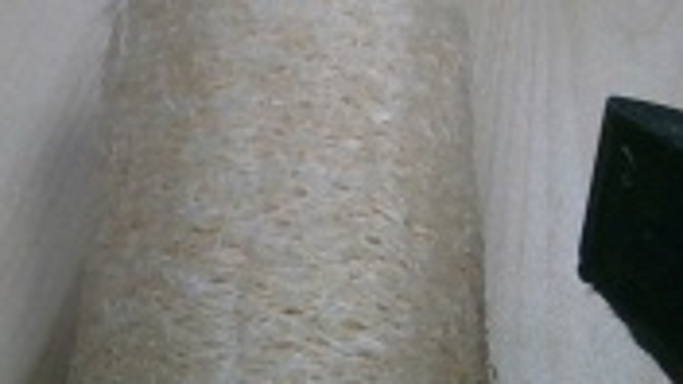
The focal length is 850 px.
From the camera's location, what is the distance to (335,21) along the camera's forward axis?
0.096 m

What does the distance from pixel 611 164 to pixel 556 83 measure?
0.208ft

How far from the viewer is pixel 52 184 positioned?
133 mm

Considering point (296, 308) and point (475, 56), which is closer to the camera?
point (296, 308)

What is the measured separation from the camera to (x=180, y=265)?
0.282 ft

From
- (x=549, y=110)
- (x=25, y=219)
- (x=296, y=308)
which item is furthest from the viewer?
(x=549, y=110)

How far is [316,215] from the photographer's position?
0.088 meters

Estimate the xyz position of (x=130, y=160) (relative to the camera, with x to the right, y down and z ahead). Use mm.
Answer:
(-25, -3, 96)

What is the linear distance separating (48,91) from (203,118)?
6.0cm

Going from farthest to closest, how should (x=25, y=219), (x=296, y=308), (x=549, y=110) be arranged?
(x=549, y=110), (x=25, y=219), (x=296, y=308)

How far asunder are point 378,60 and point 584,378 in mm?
67

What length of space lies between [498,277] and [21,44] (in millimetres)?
90

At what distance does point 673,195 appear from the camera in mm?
90

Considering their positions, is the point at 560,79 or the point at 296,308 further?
the point at 560,79

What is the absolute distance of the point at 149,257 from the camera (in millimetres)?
88

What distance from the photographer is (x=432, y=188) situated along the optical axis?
0.316ft

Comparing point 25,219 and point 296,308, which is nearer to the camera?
point 296,308

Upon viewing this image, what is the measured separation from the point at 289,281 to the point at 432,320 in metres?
0.016

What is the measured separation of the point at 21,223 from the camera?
130 millimetres

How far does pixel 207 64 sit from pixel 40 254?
0.053m

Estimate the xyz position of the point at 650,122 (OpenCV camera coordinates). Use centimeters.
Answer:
(3.1, -0.8, 9.3)

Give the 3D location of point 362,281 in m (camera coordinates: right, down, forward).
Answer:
(0.002, 0.009, 0.087)

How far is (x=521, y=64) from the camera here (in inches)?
6.23
